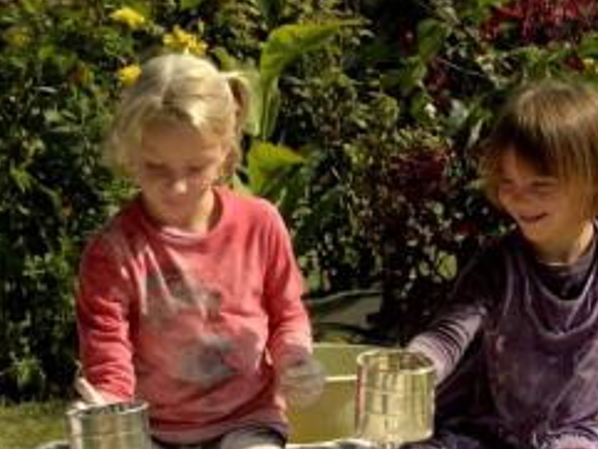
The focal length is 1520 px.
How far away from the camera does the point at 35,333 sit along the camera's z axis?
14.8ft

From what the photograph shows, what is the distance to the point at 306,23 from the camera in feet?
14.8

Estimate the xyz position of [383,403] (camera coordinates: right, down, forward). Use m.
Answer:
(0.14, 0.29, 2.46)

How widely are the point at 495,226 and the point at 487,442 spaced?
4.42ft

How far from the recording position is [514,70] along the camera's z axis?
4.29 metres

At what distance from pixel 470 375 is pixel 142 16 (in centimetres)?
163

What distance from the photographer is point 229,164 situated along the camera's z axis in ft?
11.2

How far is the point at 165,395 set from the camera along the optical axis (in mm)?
3062

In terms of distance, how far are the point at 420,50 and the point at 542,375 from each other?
1326mm

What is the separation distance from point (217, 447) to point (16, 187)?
1.63 metres

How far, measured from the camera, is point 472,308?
3.13 meters

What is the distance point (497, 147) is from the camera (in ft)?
9.74

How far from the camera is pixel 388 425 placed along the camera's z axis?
246 centimetres

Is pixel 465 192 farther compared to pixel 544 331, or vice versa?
pixel 465 192

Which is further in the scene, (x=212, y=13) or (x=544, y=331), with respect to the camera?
(x=212, y=13)

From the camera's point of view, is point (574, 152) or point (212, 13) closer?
point (574, 152)

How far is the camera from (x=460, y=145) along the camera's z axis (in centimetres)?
441

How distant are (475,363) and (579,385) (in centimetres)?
23

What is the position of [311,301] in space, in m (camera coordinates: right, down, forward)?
(0.04, 0.24, 4.71)

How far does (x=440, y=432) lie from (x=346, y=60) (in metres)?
1.91

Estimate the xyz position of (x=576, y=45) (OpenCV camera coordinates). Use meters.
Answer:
(0.77, -0.50, 4.27)
